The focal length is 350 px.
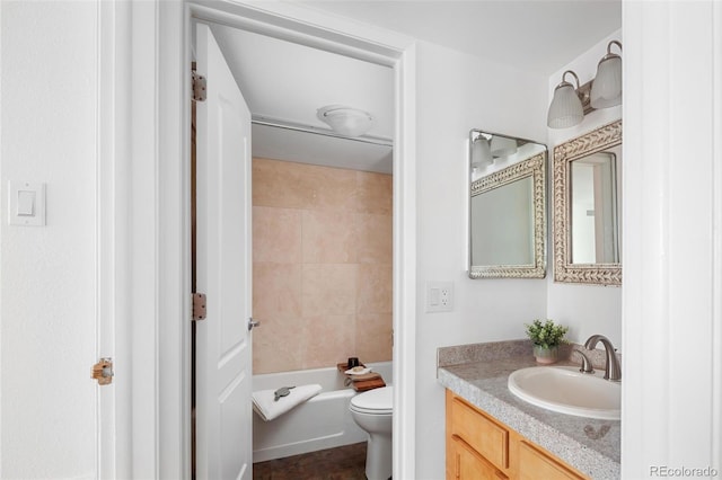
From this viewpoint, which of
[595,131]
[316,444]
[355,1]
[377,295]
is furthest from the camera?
[377,295]

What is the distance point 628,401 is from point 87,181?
1.23 metres

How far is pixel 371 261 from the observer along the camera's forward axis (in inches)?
126

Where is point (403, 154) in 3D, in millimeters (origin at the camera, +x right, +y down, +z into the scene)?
(158, -317, 1301)

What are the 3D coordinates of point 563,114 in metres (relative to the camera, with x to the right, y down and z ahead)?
(0.80, -0.49, 1.37)

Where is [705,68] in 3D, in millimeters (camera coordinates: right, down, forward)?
(391, -195, 396)

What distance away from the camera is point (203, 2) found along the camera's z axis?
1.06m

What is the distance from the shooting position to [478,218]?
1436mm

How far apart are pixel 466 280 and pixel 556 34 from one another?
99 cm

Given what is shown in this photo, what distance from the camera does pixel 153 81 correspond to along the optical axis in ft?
3.15

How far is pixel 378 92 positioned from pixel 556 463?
1.71 meters

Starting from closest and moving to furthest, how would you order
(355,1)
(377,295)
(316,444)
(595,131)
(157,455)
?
(157,455) → (355,1) → (595,131) → (316,444) → (377,295)

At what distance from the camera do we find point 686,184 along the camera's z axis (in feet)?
1.33

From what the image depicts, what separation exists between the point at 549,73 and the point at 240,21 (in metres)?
1.32

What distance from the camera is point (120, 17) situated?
36.0 inches

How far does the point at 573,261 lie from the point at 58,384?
1.77m

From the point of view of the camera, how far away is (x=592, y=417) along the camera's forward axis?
911mm

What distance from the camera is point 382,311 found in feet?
10.6

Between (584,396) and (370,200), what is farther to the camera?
(370,200)

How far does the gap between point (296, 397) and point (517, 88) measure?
2269 millimetres

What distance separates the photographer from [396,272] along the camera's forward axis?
133cm

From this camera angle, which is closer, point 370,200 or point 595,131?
point 595,131
